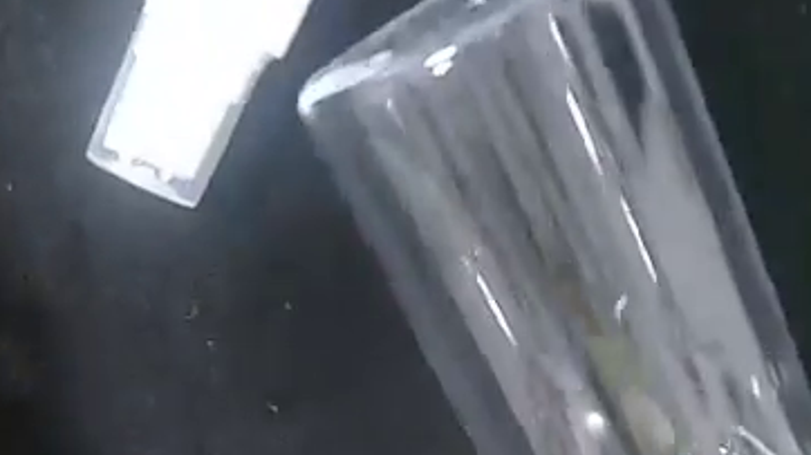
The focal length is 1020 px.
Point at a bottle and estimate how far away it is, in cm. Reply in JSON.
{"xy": [588, 279], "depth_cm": 15.3}
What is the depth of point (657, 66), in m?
0.15
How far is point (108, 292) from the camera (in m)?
0.17
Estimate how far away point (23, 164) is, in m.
0.17
